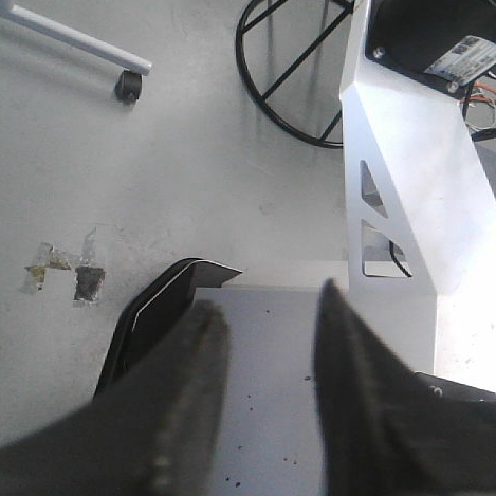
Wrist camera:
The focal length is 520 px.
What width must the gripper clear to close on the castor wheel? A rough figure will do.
2 inches

